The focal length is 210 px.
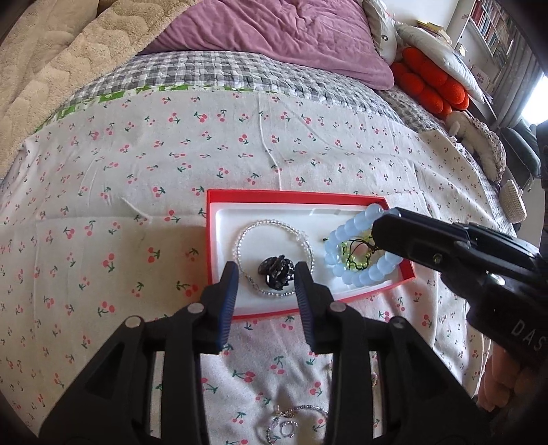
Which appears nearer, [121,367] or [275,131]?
[121,367]

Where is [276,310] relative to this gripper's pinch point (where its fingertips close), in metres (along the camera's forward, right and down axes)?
(0.002, 0.008, 0.030)

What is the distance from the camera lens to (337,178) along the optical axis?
0.261 metres

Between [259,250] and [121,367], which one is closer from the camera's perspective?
[121,367]

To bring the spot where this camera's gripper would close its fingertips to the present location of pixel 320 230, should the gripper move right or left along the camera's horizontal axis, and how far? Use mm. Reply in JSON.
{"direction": "right", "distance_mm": 49}

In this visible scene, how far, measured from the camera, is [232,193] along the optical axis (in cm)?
15.7

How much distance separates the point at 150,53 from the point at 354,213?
0.536m

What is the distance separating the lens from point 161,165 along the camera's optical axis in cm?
19.4

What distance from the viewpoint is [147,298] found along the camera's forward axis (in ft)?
0.453

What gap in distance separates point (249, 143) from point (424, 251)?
24.0 centimetres

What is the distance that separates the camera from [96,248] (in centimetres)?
14.6

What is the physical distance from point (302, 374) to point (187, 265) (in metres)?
0.135

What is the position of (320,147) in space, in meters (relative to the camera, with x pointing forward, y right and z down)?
(0.296, 0.083, -0.102)

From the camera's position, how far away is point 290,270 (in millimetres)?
145

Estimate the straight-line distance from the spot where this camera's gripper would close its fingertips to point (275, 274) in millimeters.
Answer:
13

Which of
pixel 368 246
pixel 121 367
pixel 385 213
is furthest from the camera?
pixel 368 246

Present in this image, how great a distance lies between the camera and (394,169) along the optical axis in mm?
300

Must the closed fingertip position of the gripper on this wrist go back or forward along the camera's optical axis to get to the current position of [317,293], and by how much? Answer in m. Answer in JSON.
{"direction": "back", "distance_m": 0.044}

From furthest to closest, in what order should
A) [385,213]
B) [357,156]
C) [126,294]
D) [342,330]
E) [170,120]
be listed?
[357,156], [170,120], [126,294], [385,213], [342,330]

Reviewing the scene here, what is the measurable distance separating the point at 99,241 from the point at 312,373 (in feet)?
0.737

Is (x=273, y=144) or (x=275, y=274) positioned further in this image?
(x=273, y=144)

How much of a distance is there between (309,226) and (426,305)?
18.5 centimetres

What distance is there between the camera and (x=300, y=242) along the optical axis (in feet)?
0.558

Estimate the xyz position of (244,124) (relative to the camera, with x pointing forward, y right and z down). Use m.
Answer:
(0.269, -0.028, -0.125)

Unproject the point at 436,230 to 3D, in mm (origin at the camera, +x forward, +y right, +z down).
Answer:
(70, 75, 6)

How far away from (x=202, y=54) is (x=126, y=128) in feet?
0.765

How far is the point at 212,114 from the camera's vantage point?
0.832 feet
